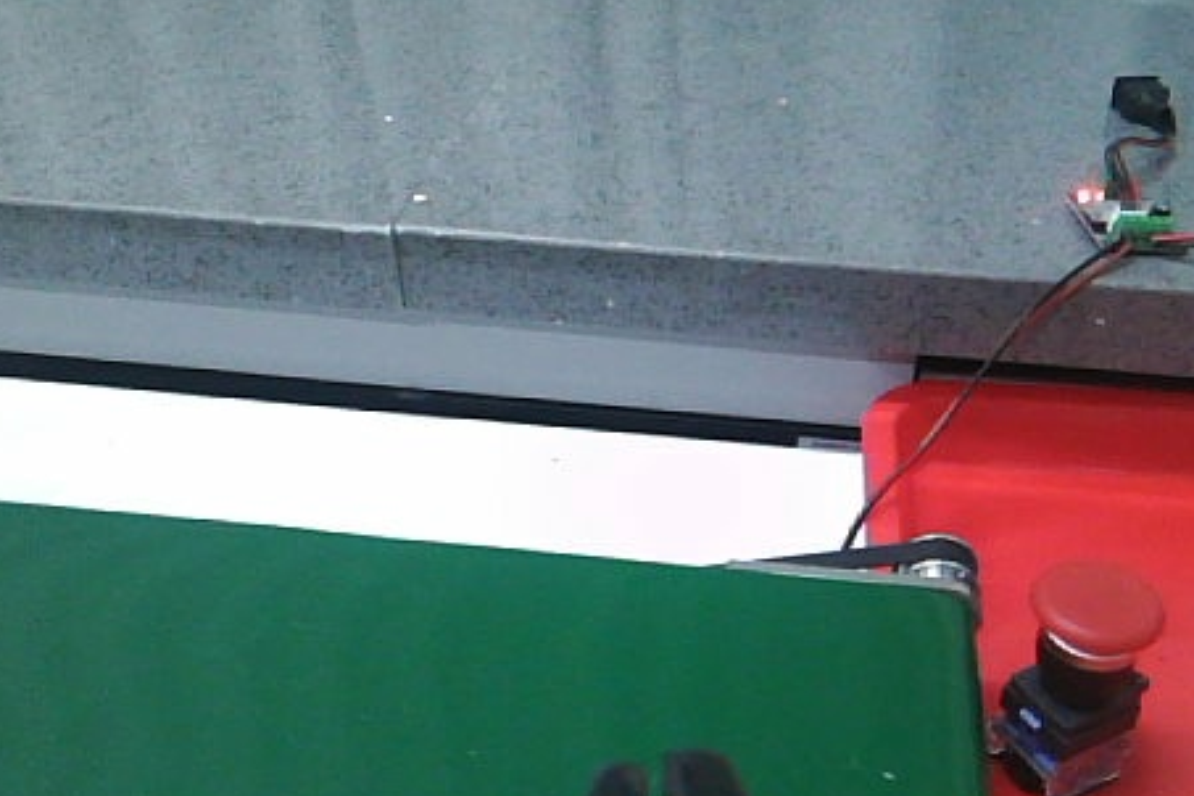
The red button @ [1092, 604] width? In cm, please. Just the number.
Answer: 4
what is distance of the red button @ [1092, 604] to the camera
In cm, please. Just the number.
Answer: 38
